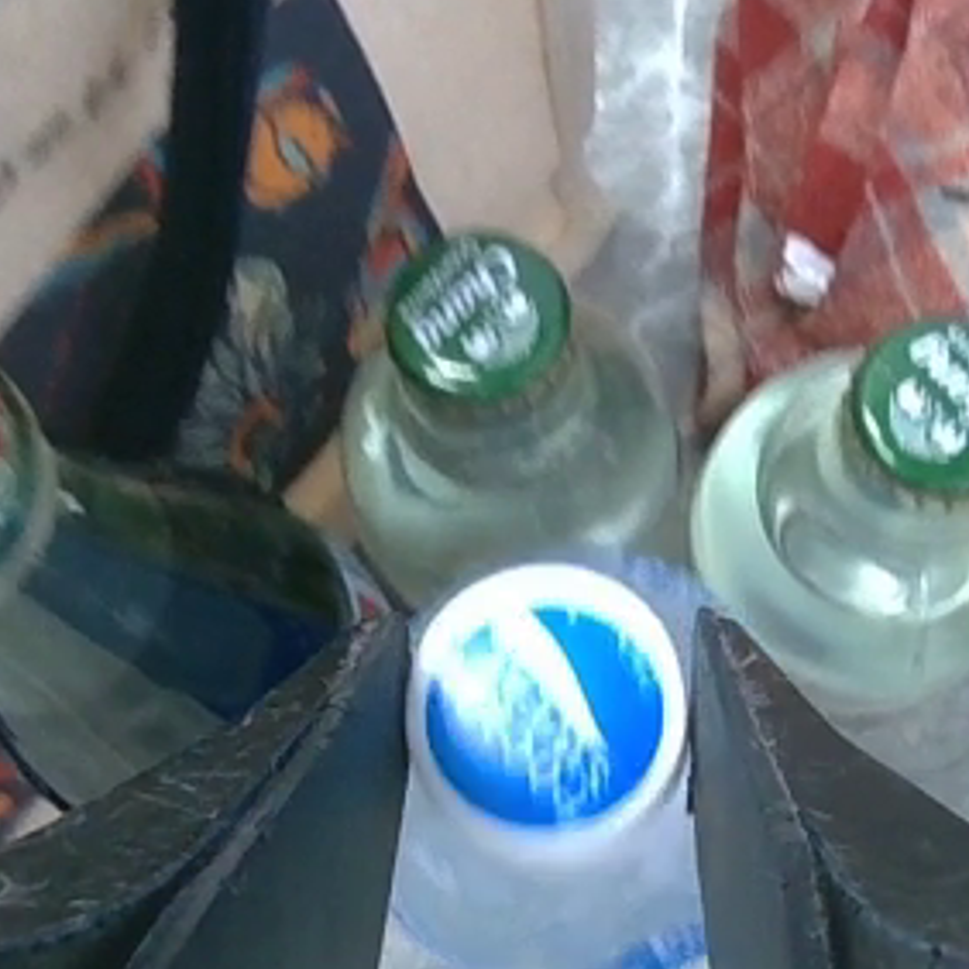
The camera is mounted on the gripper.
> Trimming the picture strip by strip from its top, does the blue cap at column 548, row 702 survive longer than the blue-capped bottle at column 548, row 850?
no
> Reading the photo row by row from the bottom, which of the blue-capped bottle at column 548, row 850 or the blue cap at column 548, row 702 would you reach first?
the blue-capped bottle
